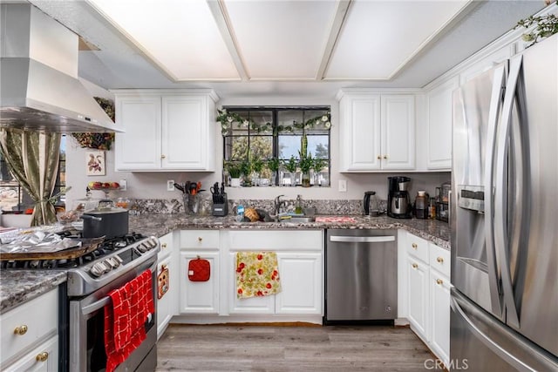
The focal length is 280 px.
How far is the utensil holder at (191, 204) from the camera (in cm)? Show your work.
Edges: (190, 194), (190, 214)
Physical span ≈ 22.6 cm
Apparent span = 214 - 194 = 20 px
Depth = focal length · physical span / apparent span = 280 · 22.6 / 20 = 316.4 cm
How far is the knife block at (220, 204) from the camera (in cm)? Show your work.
Edges: (219, 193), (219, 216)
Physical span ≈ 24.1 cm
Apparent span = 216 - 193 = 23 px
Depth = focal length · physical span / apparent span = 280 · 24.1 / 23 = 293.4 cm
